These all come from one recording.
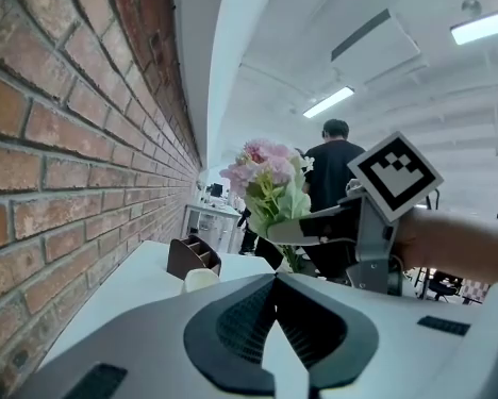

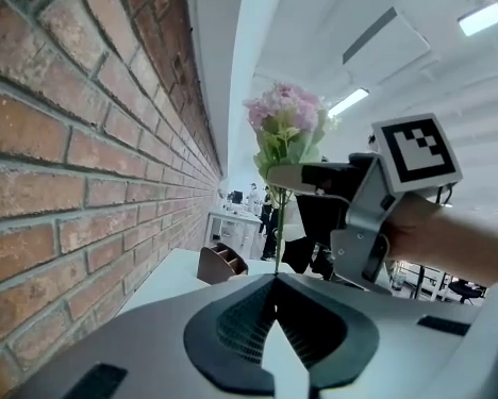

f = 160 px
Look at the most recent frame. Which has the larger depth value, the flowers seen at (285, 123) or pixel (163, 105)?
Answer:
pixel (163, 105)
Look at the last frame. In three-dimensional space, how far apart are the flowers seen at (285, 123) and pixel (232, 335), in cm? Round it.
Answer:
19 cm
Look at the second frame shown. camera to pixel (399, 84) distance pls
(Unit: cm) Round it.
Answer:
156 cm
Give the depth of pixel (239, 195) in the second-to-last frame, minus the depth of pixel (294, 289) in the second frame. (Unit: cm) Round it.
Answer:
12 cm
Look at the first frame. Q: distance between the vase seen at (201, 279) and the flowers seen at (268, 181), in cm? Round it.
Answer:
15 cm
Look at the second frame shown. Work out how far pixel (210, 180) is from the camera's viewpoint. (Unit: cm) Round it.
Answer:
163 cm
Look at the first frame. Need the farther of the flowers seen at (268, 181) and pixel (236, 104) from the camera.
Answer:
pixel (236, 104)
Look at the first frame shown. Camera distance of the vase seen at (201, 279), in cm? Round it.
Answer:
19 cm
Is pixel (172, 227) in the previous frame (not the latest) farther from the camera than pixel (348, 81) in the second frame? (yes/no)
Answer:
no
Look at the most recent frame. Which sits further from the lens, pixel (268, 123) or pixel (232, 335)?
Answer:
pixel (268, 123)
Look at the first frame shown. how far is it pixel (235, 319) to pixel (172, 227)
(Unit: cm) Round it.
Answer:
146 cm
